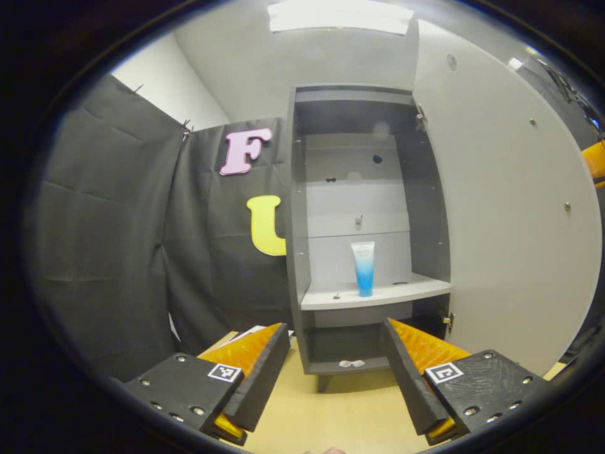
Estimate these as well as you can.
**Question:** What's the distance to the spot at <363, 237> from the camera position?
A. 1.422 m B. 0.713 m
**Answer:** B.

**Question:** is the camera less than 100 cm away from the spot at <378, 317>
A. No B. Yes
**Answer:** B.

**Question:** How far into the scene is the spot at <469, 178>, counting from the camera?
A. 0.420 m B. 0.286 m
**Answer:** B.

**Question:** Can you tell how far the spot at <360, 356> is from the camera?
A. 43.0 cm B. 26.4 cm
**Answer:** A.

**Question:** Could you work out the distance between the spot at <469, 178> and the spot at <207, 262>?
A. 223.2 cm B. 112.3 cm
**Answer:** B.

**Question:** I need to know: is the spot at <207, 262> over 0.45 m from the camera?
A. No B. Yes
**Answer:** B.

